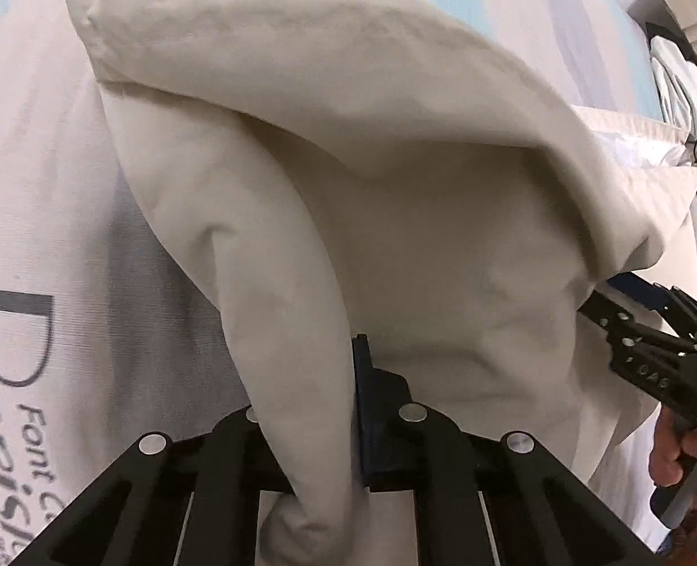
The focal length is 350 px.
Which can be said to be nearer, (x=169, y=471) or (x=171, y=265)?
(x=169, y=471)

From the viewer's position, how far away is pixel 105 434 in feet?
0.318

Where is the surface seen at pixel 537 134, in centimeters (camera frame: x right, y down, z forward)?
(5.7, -4.3, 8.6)

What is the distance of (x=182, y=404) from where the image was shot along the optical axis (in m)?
0.112

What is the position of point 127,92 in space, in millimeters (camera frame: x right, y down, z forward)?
(-62, -53, 72)

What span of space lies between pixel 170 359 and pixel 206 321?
2.0 centimetres

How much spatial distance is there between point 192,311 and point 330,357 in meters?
0.067

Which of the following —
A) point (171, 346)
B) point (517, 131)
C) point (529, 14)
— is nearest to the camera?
point (517, 131)

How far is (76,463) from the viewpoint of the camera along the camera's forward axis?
8.6 cm

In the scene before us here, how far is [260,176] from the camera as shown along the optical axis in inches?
3.10

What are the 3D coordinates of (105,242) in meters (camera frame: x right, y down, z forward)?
(-0.094, -0.015, 0.111)

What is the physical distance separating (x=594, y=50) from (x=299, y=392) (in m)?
0.585

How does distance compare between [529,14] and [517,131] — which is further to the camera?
[529,14]

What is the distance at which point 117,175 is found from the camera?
11.3cm

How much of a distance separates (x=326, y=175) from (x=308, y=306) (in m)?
0.043

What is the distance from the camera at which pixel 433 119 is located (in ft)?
0.265

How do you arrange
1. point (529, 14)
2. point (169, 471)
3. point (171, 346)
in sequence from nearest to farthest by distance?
point (169, 471) < point (171, 346) < point (529, 14)

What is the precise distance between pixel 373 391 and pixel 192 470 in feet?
0.168

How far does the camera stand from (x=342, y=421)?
80 millimetres

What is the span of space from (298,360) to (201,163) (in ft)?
0.167

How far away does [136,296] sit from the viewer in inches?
4.45

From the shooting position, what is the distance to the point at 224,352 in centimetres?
12.2
